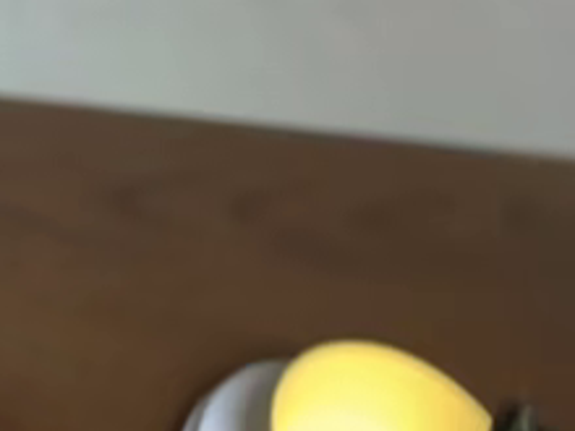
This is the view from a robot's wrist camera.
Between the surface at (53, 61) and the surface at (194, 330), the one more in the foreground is the surface at (194, 330).
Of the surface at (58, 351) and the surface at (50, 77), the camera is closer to the surface at (58, 351).
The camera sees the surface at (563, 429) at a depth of 580 mm.
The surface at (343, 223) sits 648 mm from the camera.
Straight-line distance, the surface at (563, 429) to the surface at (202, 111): 328 mm.
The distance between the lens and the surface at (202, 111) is 676 mm.
